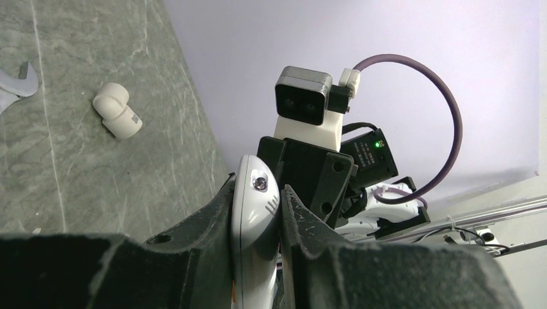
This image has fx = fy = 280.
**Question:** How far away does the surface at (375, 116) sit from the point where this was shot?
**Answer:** 29.1 in.

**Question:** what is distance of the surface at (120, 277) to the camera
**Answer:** 1.3 in.

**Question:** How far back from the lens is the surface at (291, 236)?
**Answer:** 3.2 in.

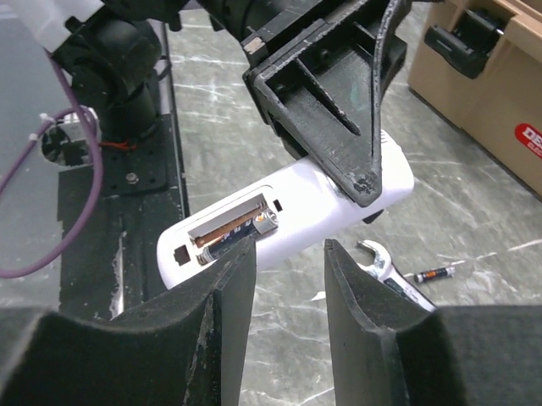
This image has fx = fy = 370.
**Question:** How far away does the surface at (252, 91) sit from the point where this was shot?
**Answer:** 8.0 in.

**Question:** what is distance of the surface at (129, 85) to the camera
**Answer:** 14.1 in.

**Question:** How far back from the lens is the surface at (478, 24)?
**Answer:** 13.7 in.

